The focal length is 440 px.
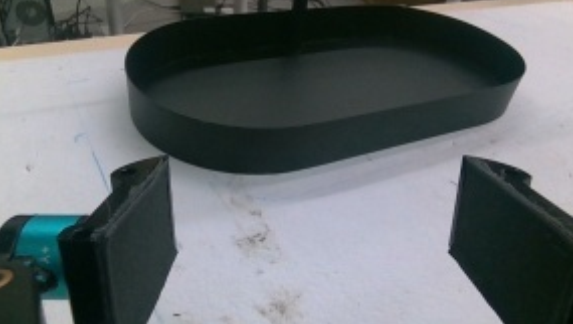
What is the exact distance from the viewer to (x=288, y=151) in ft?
0.765

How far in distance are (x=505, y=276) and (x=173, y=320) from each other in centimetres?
12.1

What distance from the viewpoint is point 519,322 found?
8.4 cm

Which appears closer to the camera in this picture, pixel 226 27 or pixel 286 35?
pixel 226 27

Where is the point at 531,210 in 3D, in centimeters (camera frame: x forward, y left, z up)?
(8.1, -4.5, -0.9)

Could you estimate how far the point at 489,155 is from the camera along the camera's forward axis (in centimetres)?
27.8

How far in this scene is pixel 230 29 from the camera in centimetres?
33.7

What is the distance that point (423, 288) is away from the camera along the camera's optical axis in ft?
0.618

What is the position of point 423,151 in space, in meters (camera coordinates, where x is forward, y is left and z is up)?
(0.274, -0.085, 0.006)

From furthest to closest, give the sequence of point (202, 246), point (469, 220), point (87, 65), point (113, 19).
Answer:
point (113, 19), point (87, 65), point (202, 246), point (469, 220)

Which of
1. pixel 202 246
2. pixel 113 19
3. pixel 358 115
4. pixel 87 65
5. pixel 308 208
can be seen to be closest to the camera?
pixel 202 246

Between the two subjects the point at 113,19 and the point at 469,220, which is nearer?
the point at 469,220

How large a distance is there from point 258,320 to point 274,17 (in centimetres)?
25.5

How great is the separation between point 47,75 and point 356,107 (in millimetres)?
216

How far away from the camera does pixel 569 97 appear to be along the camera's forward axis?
362 millimetres

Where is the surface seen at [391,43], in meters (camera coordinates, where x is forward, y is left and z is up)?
(0.404, -0.095, 0.108)

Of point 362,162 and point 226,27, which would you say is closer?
point 362,162

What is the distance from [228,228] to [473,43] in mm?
286

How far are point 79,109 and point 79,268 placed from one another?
0.747ft

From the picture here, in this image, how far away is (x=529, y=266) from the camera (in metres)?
0.081

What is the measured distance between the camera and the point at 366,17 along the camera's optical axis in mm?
392

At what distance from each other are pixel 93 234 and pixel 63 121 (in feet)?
0.710

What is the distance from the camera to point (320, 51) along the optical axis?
37.5 cm
